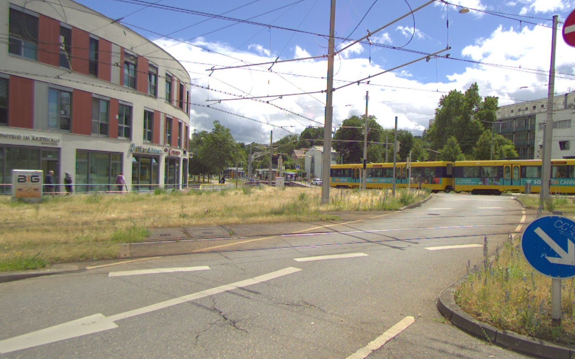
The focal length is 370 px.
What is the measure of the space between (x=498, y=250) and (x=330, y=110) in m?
11.6

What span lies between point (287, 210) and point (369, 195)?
19.3 ft

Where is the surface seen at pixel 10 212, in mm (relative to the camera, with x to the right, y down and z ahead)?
(-8818, 1013, 11944)

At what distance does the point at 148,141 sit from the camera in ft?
108

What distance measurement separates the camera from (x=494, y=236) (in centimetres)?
907

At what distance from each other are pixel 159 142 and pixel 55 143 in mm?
11101

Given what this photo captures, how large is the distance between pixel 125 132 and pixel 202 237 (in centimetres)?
2473

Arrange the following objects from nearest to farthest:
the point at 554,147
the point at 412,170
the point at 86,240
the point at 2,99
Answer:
the point at 86,240, the point at 2,99, the point at 412,170, the point at 554,147

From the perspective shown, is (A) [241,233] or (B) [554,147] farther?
(B) [554,147]

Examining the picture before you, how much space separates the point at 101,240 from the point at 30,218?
15.0 ft

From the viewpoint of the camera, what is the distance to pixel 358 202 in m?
16.2

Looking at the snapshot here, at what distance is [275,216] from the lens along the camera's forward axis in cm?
1213

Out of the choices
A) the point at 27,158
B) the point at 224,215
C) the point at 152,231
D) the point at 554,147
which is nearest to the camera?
the point at 152,231

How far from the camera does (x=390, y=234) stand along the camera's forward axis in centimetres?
914

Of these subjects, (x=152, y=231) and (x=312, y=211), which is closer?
(x=152, y=231)

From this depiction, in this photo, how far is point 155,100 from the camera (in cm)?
3389

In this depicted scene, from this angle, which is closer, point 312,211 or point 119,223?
point 119,223

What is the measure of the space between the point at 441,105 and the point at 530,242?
81.2 m

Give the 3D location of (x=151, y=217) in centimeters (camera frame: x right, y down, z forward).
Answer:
(-425, 115, 1174)

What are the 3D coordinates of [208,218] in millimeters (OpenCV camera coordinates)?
(-2426, 1141, 11422)

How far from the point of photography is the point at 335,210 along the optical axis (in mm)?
14579

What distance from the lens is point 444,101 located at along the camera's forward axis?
7860cm

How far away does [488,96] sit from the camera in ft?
253
